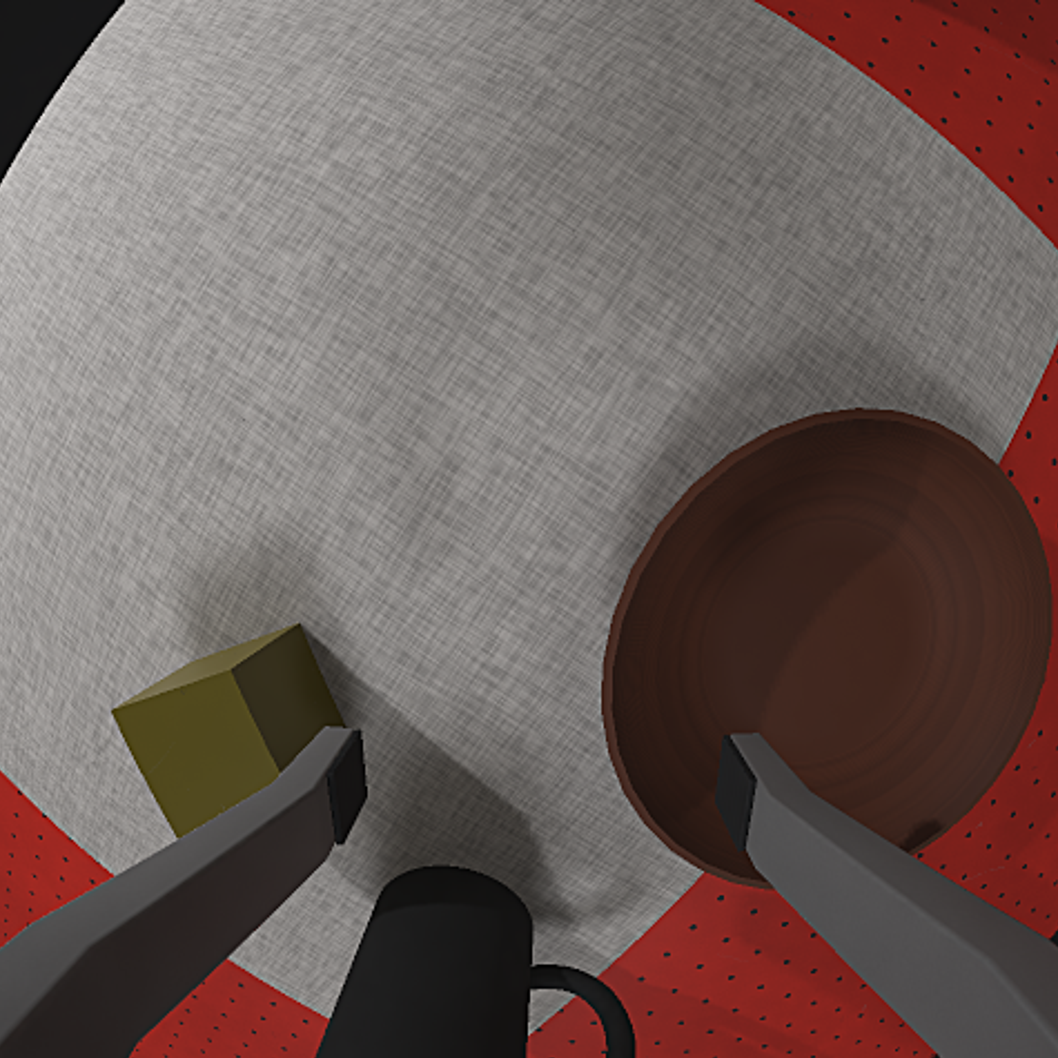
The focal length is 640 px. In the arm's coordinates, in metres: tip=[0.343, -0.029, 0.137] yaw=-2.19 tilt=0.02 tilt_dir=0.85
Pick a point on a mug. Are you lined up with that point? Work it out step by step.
Mug: at (453, 981)
Going straight down, the gripper lands at: (547, 670)
Error right in the image ≈ -0.026 m
Error up in the image ≈ -0.085 m
Image right, in the arm's axes = (cos(yaw), sin(yaw)) = (cos(-2.19), sin(-2.19)) = (-0.580, -0.814)
Image up, in the arm's axes = (-sin(yaw), cos(yaw)) = (0.814, -0.580)
Move = error right · image right + error up · image up = -0.026 · (-0.580, -0.814) + (-0.085) · (0.814, -0.580) = (-0.054, 0.070) m
Goal = tip + move = (0.343, -0.029) + (-0.054, 0.070) = (0.289, 0.041) m
Length of the move = √((-0.054)² + 0.070²) = 0.088 m
Lined up (within 0.02 m)? 0.088 ≥ 0.02, so no
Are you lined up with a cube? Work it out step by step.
Cube: at (226, 725)
Going straight down, the gripper lands at: (547, 670)
Error right in the image ≈ -0.090 m
Error up in the image ≈ -0.004 m
Image right, in the arm's axes = (cos(yaw), sin(yaw)) = (cos(-2.19), sin(-2.19)) = (-0.580, -0.814)
Image up, in the arm's axes = (-sin(yaw), cos(yaw)) = (0.814, -0.580)
Move = error right · image right + error up · image up = -0.090 · (-0.580, -0.814) + (-0.004) · (0.814, -0.580) = (0.049, 0.076) m
Goal = tip + move = (0.343, -0.029) + (0.049, 0.076) = (0.392, 0.047) m
Length of the move = √(0.049² + 0.076²) = 0.090 m
Lined up (within 0.02 m)? 0.090 ≥ 0.02, so no
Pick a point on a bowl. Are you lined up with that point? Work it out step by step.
Bowl: at (831, 631)
Going straight down, the gripper lands at: (547, 670)
Error right in the image ≈ 0.097 m
Error up in the image ≈ 0.015 m
Image right, in the arm's axes = (cos(yaw), sin(yaw)) = (cos(-2.19), sin(-2.19)) = (-0.580, -0.814)
Image up, in the arm's axes = (-sin(yaw), cos(yaw)) = (0.814, -0.580)
Move = error right · image right + error up · image up = 0.097 · (-0.580, -0.814) + 0.015 · (0.814, -0.580) = (-0.044, -0.088) m
Goal = tip + move = (0.343, -0.029) + (-0.044, -0.088) = (0.299, -0.117) m
Length of the move = √((-0.044)² + (-0.088)²) = 0.098 m
Lined up (within 0.02 m)? 0.098 ≥ 0.02, so no
